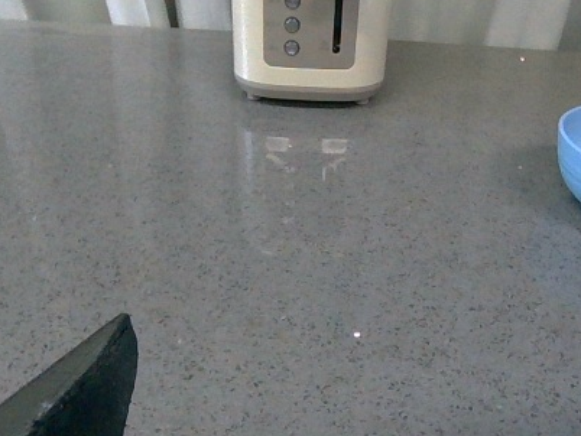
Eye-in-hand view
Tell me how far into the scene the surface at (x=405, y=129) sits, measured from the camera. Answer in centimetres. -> 53.6 centimetres
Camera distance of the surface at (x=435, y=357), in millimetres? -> 295 millimetres
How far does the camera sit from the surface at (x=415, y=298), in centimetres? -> 33.7 centimetres
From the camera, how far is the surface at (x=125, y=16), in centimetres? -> 79.1 centimetres
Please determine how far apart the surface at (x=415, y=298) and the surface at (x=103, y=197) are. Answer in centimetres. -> 23.6 centimetres
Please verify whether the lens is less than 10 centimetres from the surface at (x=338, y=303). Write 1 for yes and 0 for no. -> 0
